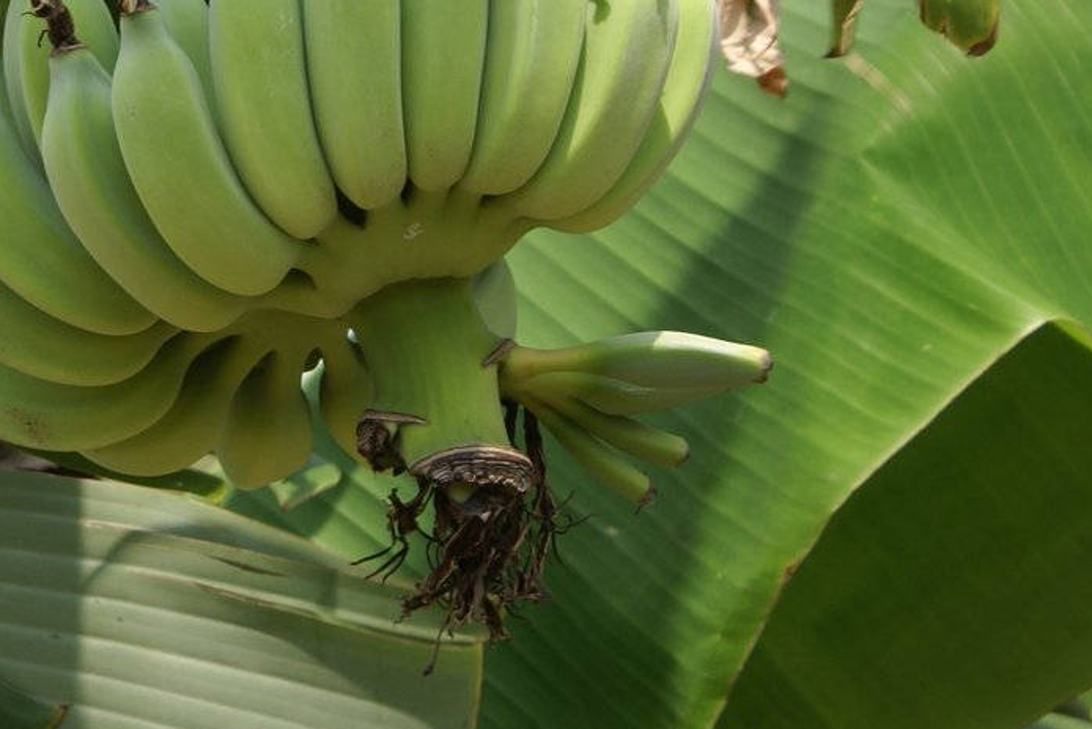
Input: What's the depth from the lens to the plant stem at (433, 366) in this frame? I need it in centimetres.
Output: 112.3 centimeters.
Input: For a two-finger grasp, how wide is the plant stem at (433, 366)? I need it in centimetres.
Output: 5.5 centimeters.
